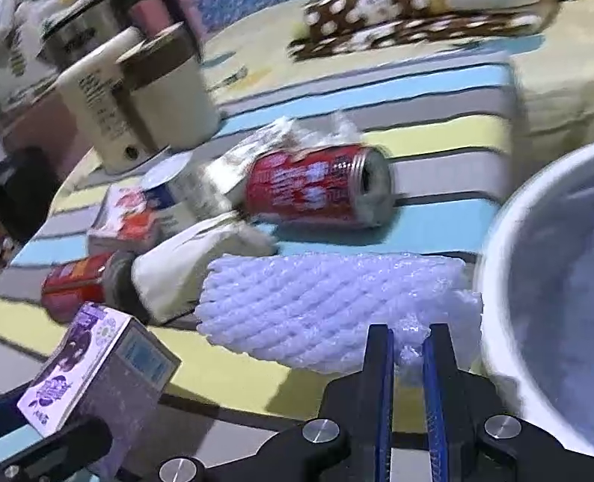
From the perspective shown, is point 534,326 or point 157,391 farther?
point 534,326

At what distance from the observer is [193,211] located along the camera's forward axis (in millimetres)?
334

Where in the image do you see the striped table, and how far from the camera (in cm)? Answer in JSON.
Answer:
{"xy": [292, 380], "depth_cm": 21.5}

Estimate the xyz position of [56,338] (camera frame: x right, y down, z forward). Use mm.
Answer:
(-205, 80, 342)

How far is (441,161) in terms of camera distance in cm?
29.8

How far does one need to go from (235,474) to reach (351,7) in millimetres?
844

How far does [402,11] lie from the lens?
2.378 feet

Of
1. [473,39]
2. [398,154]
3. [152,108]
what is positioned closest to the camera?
[398,154]

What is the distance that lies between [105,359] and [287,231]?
0.16m

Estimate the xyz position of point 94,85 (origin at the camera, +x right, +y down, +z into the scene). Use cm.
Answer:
(-25.6, -18.2, 50.4)

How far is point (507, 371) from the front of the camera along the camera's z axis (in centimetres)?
16.0

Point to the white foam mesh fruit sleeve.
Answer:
[330,309]

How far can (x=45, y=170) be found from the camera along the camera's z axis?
4.009ft

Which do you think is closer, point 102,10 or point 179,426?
point 179,426

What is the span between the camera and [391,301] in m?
0.14

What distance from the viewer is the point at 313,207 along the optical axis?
0.867 feet

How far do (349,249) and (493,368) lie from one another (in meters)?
0.12

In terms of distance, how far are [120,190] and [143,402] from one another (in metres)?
0.23

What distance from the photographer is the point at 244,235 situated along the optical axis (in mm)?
272
